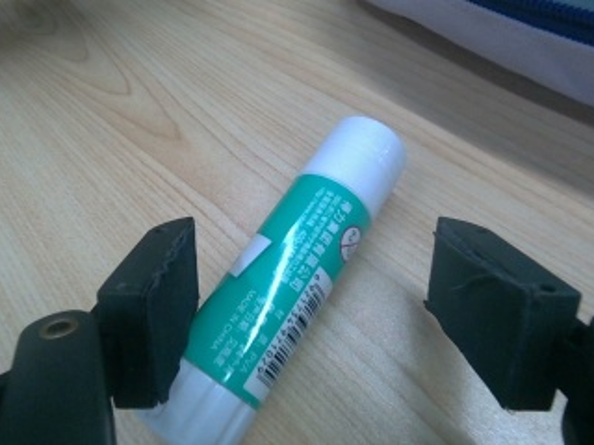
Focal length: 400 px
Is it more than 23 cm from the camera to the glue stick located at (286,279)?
nope
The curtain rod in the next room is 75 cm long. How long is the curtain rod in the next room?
The curtain rod is 75 cm long.
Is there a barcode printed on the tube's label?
Yes, there is.
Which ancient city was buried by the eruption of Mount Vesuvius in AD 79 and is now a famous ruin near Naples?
Pompeii
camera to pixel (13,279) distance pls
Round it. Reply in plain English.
The depth is 13 cm.
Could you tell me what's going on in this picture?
A glue stick with a green label lies on a wood-grain surface between the two black jaws of a gripper, with part of a pale item with a dark blue zip at the top right.
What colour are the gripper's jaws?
The gripper's jaws are black.
